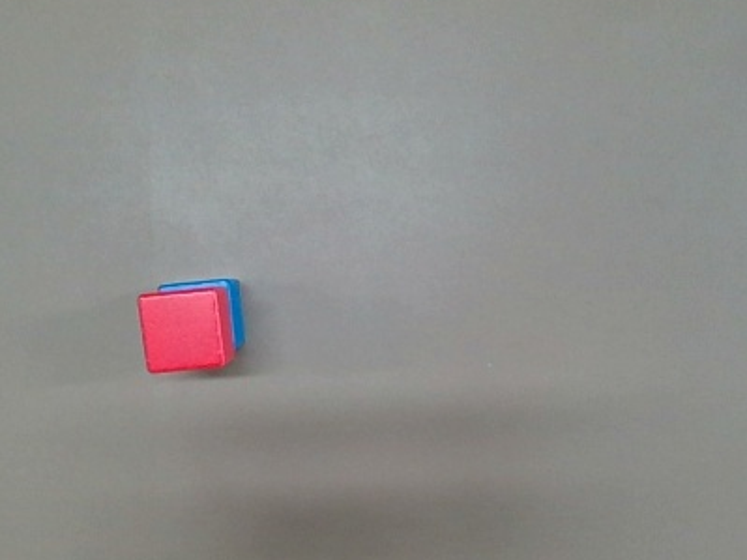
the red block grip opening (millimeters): 54
